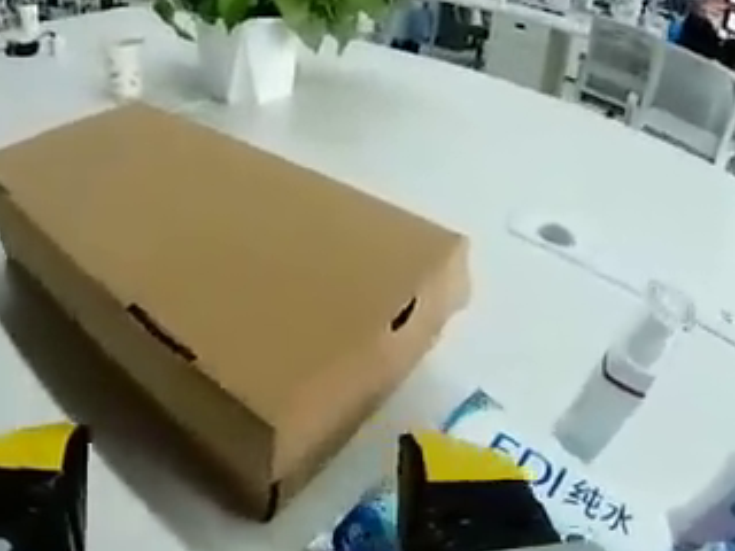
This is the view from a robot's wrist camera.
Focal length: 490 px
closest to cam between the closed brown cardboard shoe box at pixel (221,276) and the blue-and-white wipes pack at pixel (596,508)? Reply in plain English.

The blue-and-white wipes pack sits closer.

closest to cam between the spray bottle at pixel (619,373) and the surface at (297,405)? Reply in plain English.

The surface at (297,405) is closer to the camera.

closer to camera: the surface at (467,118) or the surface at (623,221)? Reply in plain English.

The surface at (623,221) is nearer.

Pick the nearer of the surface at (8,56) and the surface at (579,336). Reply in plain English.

The surface at (579,336), it seems.

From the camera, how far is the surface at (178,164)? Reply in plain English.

Roughly 27.2 cm.

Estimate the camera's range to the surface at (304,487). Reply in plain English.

22.1 cm.

